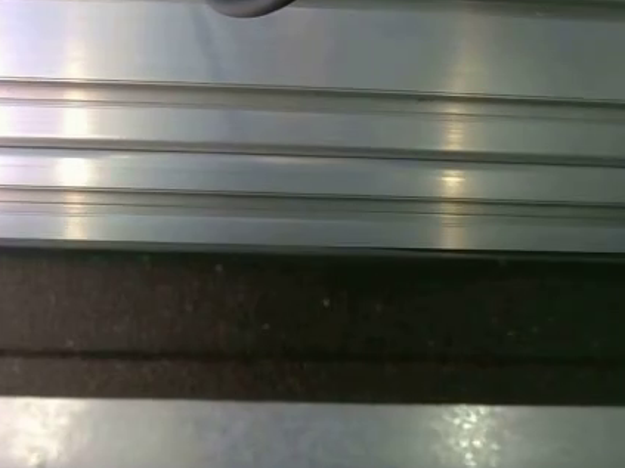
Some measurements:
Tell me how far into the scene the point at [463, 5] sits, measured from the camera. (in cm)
24.1

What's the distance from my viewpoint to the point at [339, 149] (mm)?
256

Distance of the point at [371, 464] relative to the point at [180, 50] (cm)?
20.9

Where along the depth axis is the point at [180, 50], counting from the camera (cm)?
22.9

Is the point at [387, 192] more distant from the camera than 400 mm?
No.

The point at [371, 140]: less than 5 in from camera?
No.

